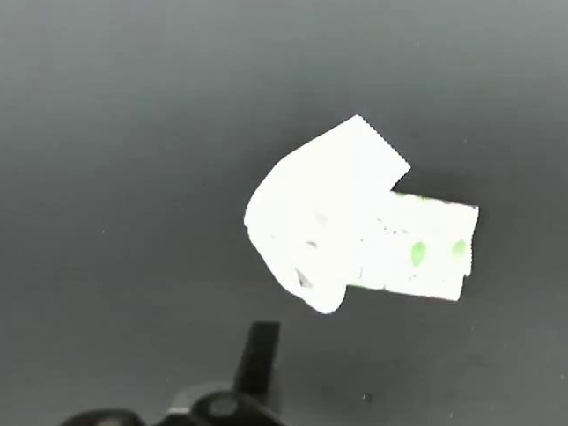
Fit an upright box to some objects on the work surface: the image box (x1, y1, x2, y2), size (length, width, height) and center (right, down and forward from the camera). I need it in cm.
1. crumpled white wrapper: [244, 116, 478, 313], [15.8, 11.8, 2.8], [5.7, 1.7, 45.2] cm

